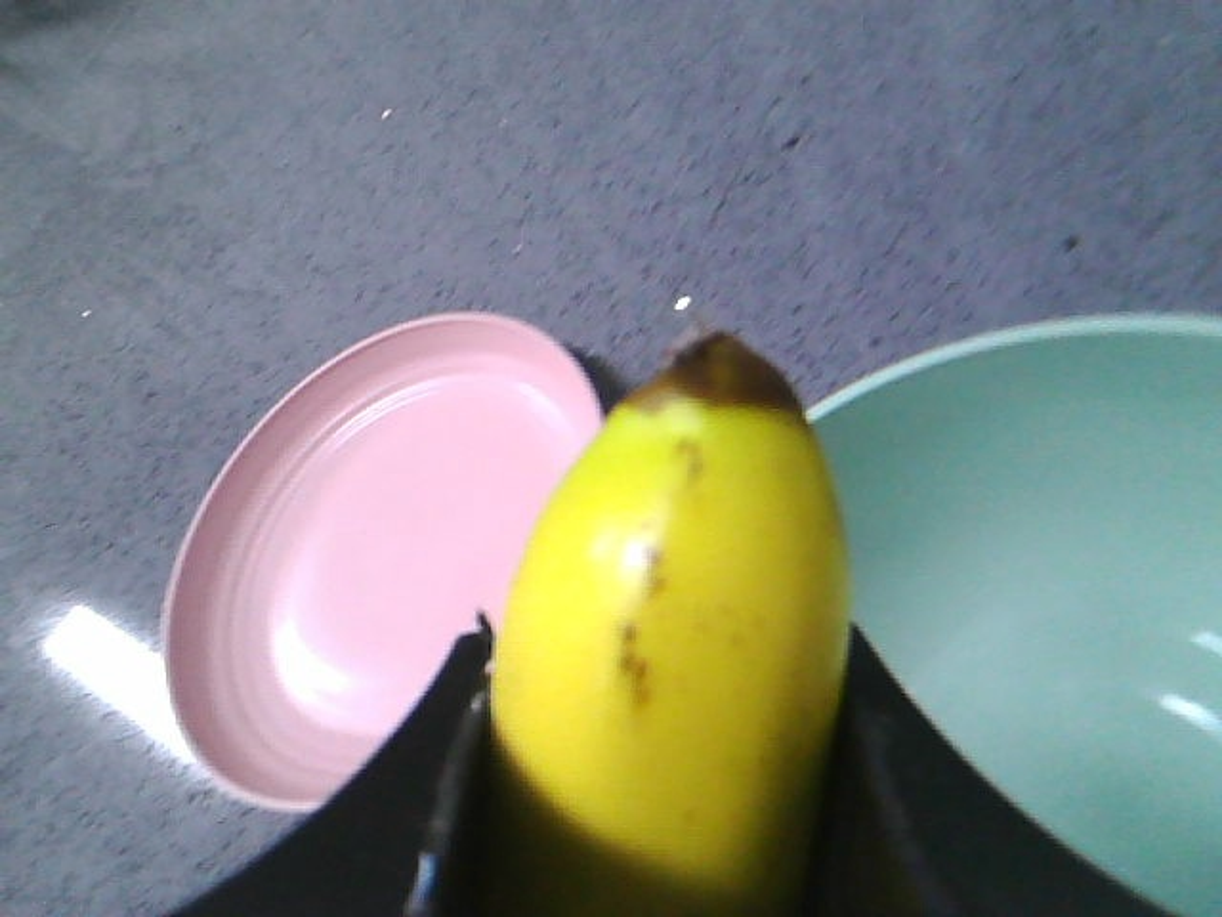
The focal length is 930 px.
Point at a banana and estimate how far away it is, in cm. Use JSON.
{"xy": [673, 640], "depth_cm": 7.7}
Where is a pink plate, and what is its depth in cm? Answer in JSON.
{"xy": [367, 520], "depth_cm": 39.8}
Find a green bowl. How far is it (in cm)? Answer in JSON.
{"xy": [1028, 472], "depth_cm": 23.1}
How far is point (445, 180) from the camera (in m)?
0.515
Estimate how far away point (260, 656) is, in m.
0.381
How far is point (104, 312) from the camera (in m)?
0.597
